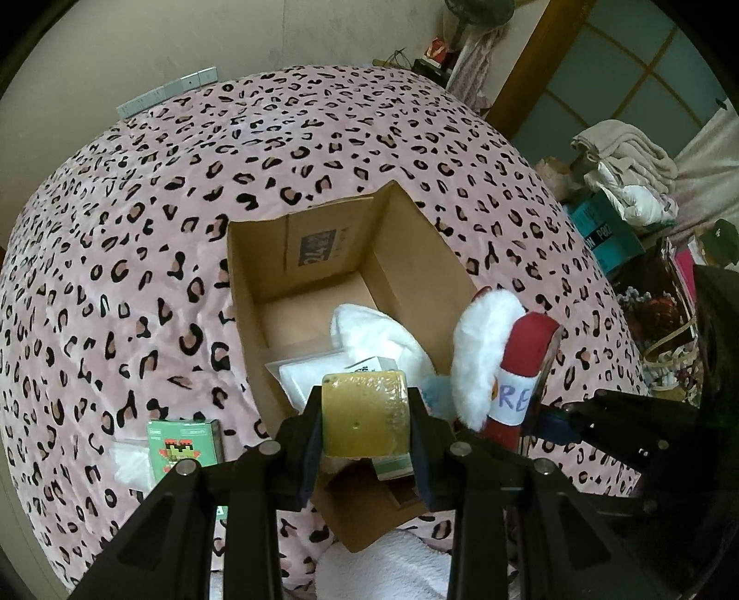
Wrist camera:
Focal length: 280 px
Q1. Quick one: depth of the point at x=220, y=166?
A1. roughly 36.2 centimetres

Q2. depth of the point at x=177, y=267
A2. roughly 30.9 centimetres

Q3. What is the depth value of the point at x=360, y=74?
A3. roughly 58.9 centimetres

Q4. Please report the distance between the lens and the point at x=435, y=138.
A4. roughly 49.8 centimetres

